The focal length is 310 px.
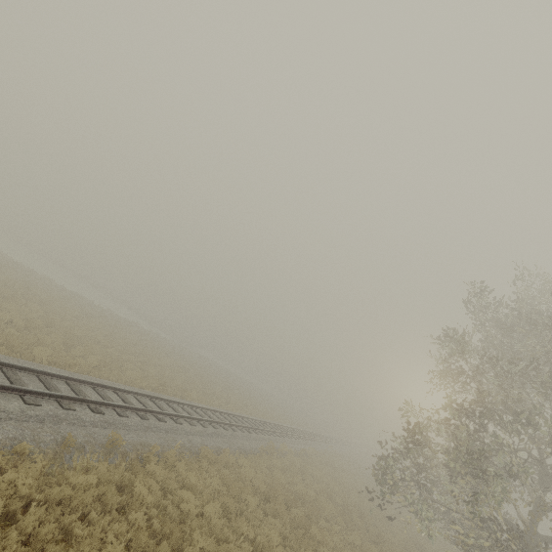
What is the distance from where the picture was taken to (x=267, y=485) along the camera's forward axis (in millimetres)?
13506

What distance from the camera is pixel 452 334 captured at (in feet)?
48.9

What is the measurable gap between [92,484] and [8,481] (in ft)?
7.26

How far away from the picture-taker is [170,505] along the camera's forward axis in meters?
8.51

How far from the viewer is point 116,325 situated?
3124cm

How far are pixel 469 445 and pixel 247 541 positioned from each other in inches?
334

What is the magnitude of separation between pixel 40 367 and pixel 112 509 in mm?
6814

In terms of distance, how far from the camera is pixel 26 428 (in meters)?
7.55

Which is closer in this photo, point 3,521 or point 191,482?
point 3,521

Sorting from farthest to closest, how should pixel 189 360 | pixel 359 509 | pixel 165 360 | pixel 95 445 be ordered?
pixel 189 360 > pixel 165 360 > pixel 359 509 > pixel 95 445

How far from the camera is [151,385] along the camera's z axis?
18132 mm

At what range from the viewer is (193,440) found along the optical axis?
1331cm

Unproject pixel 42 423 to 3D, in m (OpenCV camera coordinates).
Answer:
(-6.12, 3.90, 8.10)

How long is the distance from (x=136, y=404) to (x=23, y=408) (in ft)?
17.2

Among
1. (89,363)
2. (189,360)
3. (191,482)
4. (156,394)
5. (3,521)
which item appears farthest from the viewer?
(189,360)

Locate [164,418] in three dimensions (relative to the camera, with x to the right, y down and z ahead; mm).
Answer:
(-4769, 6159, 13192)

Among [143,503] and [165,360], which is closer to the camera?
[143,503]

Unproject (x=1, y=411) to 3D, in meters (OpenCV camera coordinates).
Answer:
(-6.58, 3.28, 7.44)

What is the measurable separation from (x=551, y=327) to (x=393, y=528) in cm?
1553

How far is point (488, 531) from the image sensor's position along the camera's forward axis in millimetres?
12020

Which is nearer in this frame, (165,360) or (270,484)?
(270,484)
